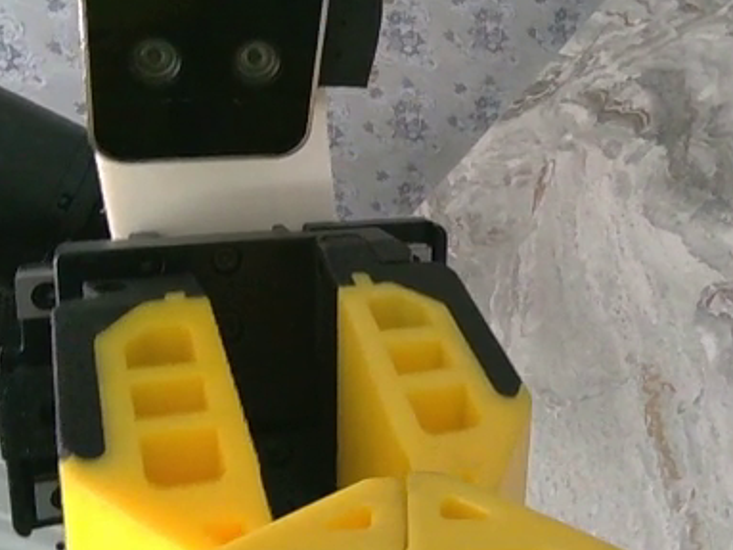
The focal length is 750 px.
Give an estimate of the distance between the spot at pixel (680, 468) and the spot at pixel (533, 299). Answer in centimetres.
about 16.8 centimetres
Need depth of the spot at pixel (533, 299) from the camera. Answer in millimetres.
about 528 millimetres
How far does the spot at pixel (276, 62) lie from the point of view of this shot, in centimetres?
about 15.0 centimetres
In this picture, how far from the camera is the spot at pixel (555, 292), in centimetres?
about 51.6 centimetres
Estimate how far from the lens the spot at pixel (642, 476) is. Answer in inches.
about 15.9 inches
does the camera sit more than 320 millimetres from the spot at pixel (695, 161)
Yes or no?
yes
